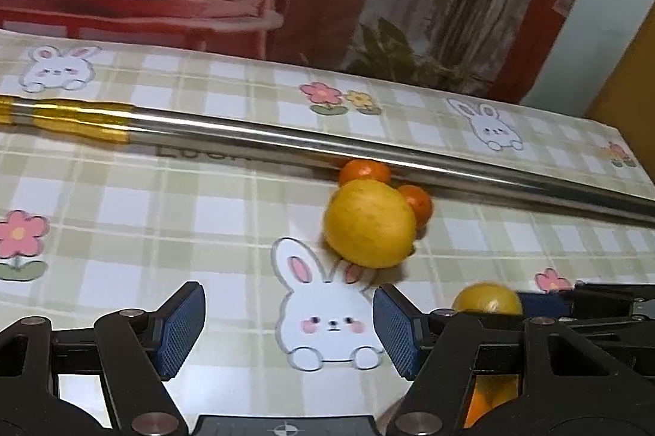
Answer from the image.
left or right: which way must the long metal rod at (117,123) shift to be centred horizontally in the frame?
right

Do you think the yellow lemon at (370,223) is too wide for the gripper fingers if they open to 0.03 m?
yes

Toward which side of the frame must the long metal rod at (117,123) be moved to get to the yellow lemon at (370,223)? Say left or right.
right

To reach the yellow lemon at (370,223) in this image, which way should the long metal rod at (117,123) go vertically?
down

